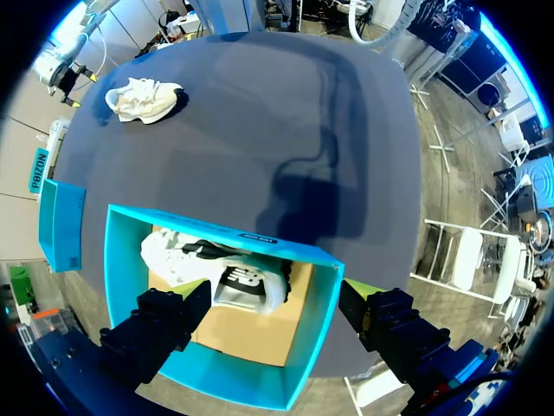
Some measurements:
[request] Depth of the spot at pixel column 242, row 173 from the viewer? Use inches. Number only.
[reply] 13.8
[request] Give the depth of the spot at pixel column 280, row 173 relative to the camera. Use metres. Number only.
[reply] 0.348
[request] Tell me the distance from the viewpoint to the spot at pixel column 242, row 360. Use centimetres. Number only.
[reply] 30.6
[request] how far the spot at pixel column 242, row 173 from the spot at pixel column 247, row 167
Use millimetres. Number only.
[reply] 15
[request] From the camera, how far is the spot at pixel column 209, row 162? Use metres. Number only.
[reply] 0.357
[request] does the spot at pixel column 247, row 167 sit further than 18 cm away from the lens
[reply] Yes
